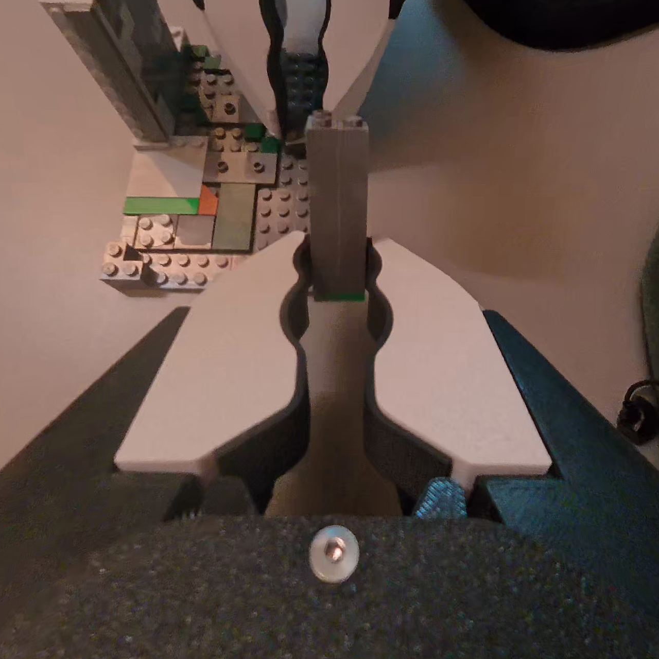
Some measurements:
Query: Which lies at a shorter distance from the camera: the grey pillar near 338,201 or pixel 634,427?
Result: The closer one is the grey pillar near 338,201.
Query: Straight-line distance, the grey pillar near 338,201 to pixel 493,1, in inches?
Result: Best guess: 7in.
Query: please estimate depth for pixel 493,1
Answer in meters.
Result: That's 0.19m.
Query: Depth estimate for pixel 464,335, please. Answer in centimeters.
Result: Somewhere near 9cm.
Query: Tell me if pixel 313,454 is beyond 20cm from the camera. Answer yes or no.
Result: No
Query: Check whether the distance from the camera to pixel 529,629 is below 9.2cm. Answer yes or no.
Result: Yes
